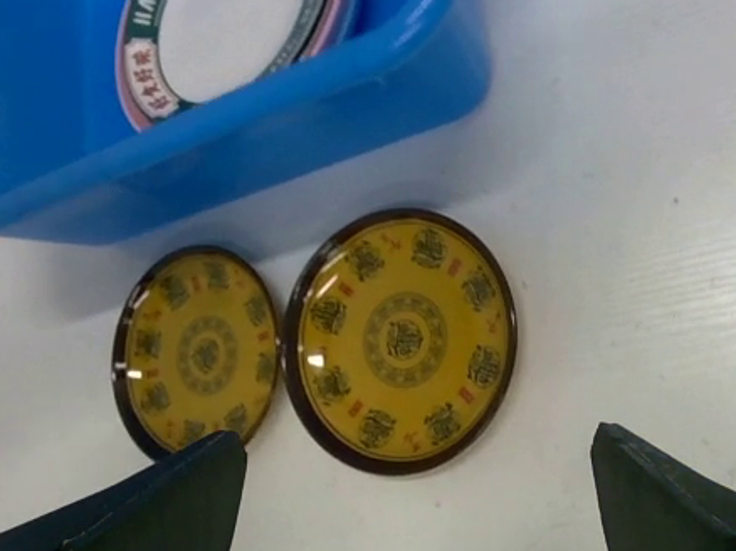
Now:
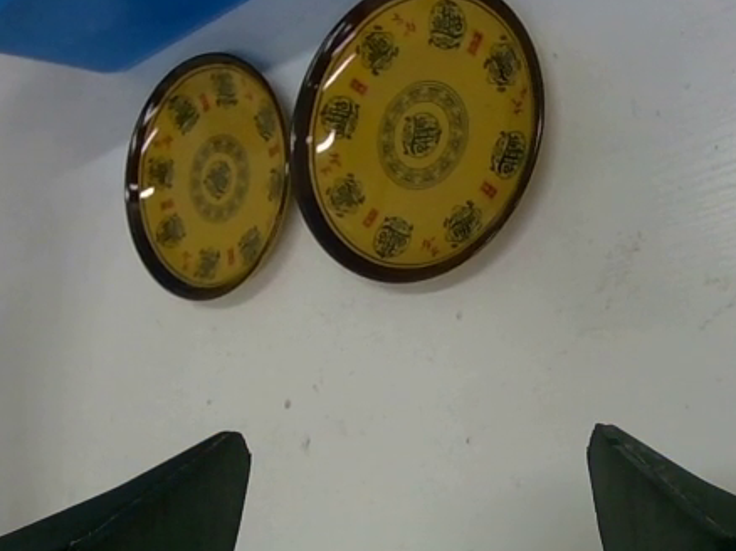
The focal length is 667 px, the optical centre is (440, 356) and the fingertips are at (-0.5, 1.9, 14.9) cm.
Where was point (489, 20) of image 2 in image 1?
[467, 252]
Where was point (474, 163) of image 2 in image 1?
[453, 370]
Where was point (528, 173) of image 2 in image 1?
[504, 387]
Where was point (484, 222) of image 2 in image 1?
[462, 424]
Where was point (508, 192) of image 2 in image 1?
[484, 400]
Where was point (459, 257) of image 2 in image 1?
[440, 455]
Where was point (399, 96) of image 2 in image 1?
[384, 302]
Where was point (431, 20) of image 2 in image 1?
[414, 242]
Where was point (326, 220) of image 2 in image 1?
[313, 408]
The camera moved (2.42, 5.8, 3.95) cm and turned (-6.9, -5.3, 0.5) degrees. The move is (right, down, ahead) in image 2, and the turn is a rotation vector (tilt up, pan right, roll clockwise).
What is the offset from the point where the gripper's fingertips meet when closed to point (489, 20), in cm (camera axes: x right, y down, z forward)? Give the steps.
Same point in image 1: (467, 252)
Lens distortion: small
Without the rotation = (467, 252) rotated by (6.9, 5.3, -0.5) degrees = (530, 166)
Shift in y = 166 - 20 = 146 px
Pixels from centre = 166 - 356 = -190 px
Depth = (focal length × move down - pixels from centre × move ahead) / shift = (667 × 5.8 - (-190) × 3.95) / 146 = (3868.6 - (-750.5)) / 146 = 4619.1 / 146 = 31.6 cm
Right of the camera = (x - centre x) × depth / focal length = (489 - 440) × 31.6 / 667 = 2.3 cm
Down from the camera = (y - centre y) × depth / focal length = (20 - 356) × 31.6 / 667 = -15.9 cm
From the fingertips = (right, down, depth) - fingertips = (2.3, -15.9, 31.6) - (-0.5, 1.9, 14.9) = (2.8, -17.8, 16.7) cm
If I closed now, would that point be between the fingertips? no
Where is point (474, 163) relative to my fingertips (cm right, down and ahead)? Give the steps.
Same point in image 1: (453, 370)
Lens distortion: small
Without the rotation = (453, 370) rotated by (6.9, 5.3, -0.5) degrees = (515, 289)
Shift in y = 289 - 163 = 126 px
Pixels from centre = 289 - 356 = -67 px
Depth = (focal length × move down - pixels from centre × move ahead) / shift = (667 × 5.8 - (-67) × 3.95) / 126 = (3868.6 - (-264.65)) / 126 = 4133.25 / 126 = 32.8 cm
Right of the camera = (x - centre x) × depth / focal length = (474 - 440) × 32.8 / 667 = 1.7 cm
Down from the camera = (y - centre y) × depth / focal length = (163 - 356) × 32.8 / 667 = -9.5 cm
From the fingertips = (right, down, depth) - fingertips = (1.7, -9.5, 32.8) - (-0.5, 1.9, 14.9) = (2.2, -11.4, 17.9) cm
If I closed now, would that point be between the fingertips? no
